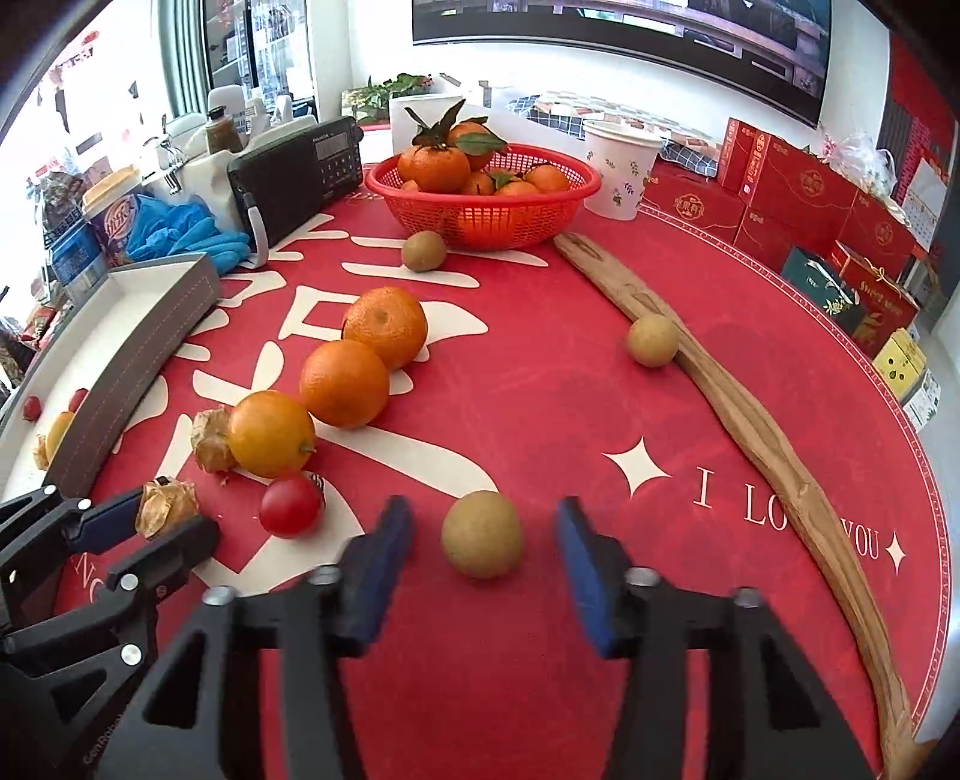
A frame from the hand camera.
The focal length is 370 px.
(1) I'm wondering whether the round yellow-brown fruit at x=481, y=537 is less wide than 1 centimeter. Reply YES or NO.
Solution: NO
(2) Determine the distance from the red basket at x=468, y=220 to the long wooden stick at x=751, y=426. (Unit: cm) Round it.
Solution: About 19 centimeters.
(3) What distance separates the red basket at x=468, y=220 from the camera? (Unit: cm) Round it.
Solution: Maybe 20 centimeters.
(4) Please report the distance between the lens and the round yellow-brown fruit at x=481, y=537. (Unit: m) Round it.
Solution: Depth: 0.10 meters.
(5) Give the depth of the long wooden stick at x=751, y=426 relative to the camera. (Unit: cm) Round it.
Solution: Its depth is about 14 centimeters.
